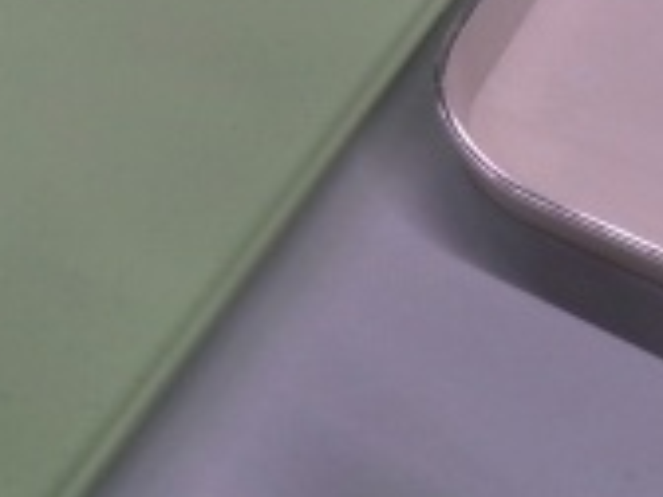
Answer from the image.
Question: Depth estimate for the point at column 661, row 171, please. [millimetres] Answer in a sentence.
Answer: The camera sees the point at column 661, row 171 at a depth of 185 millimetres.

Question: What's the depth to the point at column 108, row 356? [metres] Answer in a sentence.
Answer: Seen from the camera, the point at column 108, row 356 lies at a depth of 0.160 metres.

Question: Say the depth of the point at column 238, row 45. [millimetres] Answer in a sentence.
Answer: In camera coordinates, the point at column 238, row 45 has a depth of 196 millimetres.

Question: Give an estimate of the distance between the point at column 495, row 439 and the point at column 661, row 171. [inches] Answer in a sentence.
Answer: The point at column 661, row 171 lies at a distance from the point at column 495, row 439 of about 2.6 inches.

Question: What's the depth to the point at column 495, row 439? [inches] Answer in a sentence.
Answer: Seen from the camera, the point at column 495, row 439 lies at a depth of 6.3 inches.

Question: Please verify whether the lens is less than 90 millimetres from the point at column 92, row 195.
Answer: no

